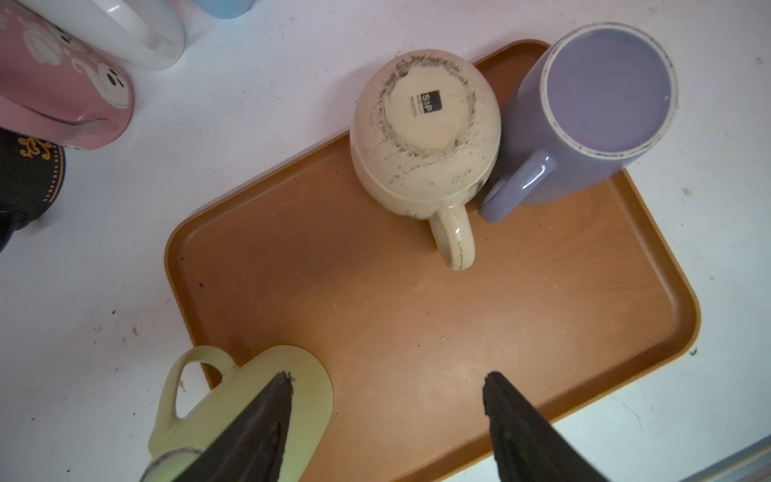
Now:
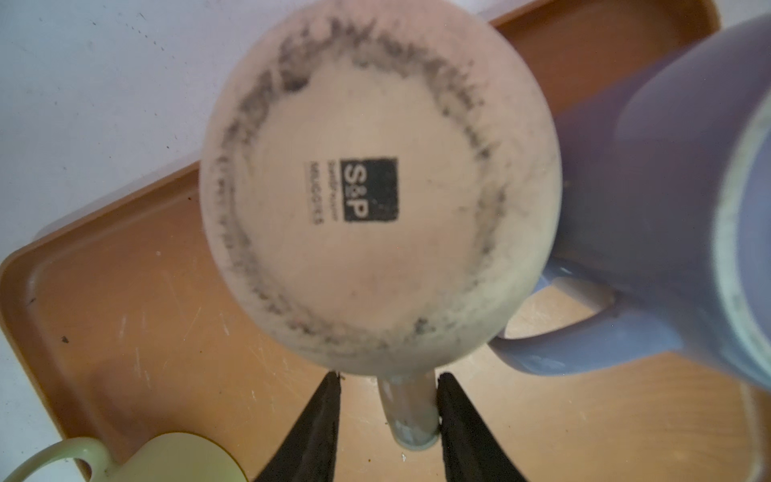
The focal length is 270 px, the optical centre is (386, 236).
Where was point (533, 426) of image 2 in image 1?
[526, 300]
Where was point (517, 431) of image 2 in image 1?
[516, 305]
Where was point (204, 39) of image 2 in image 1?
[307, 93]
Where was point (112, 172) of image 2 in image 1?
[246, 170]
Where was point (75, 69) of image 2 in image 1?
[230, 115]
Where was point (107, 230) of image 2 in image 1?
[241, 204]
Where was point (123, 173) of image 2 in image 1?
[253, 170]
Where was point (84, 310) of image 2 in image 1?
[219, 261]
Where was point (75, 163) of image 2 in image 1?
[223, 167]
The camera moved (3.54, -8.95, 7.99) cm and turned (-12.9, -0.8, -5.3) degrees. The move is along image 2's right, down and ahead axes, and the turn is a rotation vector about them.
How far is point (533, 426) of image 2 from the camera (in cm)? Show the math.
Same point in image 1: (526, 300)
Lens distortion: small, but non-square pixels can throw off triangulation
Depth ~ 15.0 cm
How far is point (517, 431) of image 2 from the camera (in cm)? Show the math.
Same point in image 1: (516, 305)
Lens distortion: small, but non-square pixels can throw off triangulation
Depth ~ 15.1 cm
